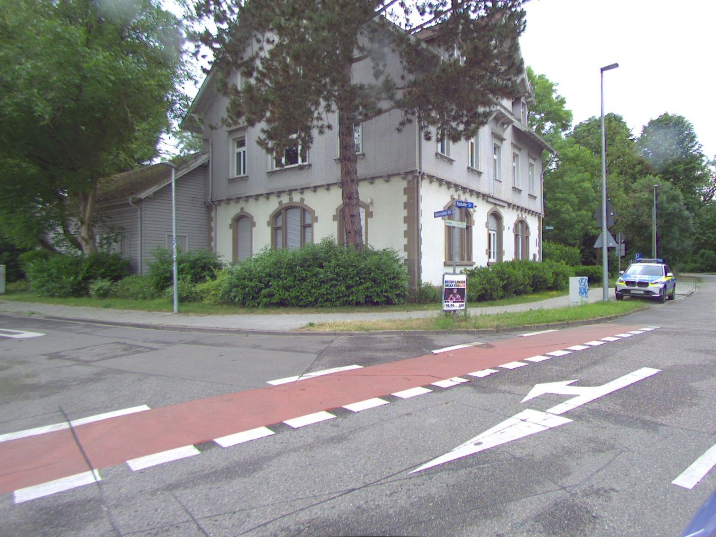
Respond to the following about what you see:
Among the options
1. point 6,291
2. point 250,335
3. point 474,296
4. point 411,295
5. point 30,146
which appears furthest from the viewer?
point 6,291

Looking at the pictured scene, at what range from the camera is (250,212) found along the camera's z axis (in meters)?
22.3

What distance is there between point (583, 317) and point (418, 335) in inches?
209

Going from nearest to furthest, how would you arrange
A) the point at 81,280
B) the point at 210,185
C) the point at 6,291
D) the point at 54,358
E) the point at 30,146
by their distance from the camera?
1. the point at 54,358
2. the point at 30,146
3. the point at 81,280
4. the point at 210,185
5. the point at 6,291

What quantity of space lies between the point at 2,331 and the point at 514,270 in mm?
16663

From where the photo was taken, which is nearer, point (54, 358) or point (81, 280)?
point (54, 358)

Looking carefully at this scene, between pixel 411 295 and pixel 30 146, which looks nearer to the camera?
pixel 411 295

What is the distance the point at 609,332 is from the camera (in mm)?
9599

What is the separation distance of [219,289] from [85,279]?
9.37m

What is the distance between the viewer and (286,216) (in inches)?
824

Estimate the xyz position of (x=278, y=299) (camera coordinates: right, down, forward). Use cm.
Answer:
(-242, 92, 1377)

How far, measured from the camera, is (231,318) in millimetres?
12475

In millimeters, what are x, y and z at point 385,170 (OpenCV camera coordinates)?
(1096, -3607, 16988)

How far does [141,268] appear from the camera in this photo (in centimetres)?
2179

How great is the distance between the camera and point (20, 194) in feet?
70.9

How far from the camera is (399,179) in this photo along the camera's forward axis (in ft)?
55.1

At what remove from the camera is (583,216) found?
115 ft

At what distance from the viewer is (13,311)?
53.2 ft

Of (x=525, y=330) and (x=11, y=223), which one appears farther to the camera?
(x=11, y=223)

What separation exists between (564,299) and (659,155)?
49.1m

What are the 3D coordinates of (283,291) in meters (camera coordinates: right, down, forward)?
(-2.27, 0.66, 13.86)

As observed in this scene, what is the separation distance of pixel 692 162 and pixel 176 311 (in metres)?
61.0

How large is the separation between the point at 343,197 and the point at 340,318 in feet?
15.1
